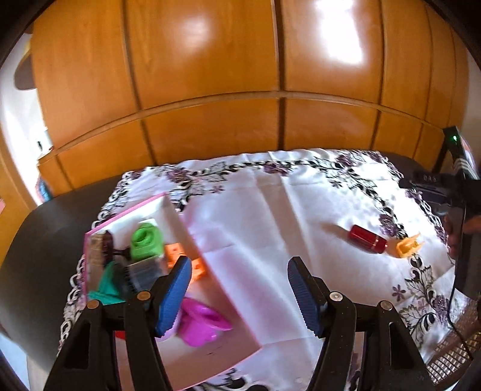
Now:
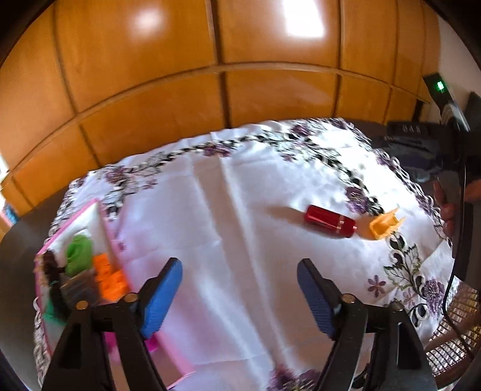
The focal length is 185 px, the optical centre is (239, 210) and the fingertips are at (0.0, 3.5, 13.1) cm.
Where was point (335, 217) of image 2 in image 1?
[372, 236]
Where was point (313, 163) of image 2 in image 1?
[355, 191]
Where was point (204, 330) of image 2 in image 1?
[272, 314]
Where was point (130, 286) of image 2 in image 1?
[208, 273]
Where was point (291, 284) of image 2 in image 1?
[338, 284]
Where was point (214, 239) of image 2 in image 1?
[279, 243]
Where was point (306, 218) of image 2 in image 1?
[350, 235]
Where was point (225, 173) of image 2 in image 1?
[286, 191]
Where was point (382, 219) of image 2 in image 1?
[406, 242]
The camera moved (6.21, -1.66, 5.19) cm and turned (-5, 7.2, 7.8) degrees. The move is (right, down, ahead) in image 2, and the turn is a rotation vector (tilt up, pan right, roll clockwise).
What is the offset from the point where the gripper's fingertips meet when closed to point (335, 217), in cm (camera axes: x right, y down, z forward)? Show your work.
Match in image 1: (372, 236)
Lens distortion: too large to triangulate
Depth ≈ 21.5 cm
Right of the camera ≈ 12.4 cm
Down from the camera ≈ 0.9 cm
Offset = (right, down, depth) − fingertips = (12.4, 0.9, 21.5) − (0.0, 3.5, 13.1) = (12.4, -2.6, 8.4) cm
Between the fingers? no
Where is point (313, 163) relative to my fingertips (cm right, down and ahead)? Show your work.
Match in image 1: (355, 191)
Lens distortion: too large to triangulate
Depth ≈ 32.4 cm
Right of the camera ≈ 14.1 cm
Down from the camera ≈ -8.8 cm
Offset = (right, down, depth) − fingertips = (14.1, -8.8, 32.4) − (0.0, 3.5, 13.1) = (14.1, -12.3, 19.3) cm
Between the fingers? no
